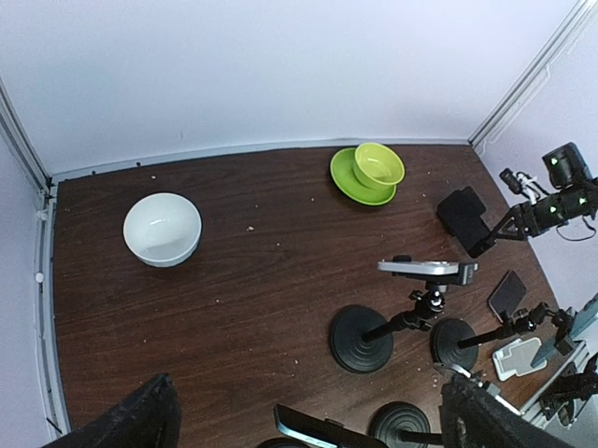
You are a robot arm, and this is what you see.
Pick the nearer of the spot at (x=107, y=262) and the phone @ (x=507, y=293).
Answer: That would be the spot at (x=107, y=262).
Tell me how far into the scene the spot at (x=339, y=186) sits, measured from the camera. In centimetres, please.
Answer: About 61.8 cm.
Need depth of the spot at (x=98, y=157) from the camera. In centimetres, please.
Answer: The spot at (x=98, y=157) sits about 51.0 cm away.
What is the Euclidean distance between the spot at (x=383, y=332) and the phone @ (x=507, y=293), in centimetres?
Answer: My estimate is 41.6 cm.
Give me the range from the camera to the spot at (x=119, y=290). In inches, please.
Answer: It's 16.7 in away.
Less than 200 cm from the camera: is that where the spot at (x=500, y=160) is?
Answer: Yes
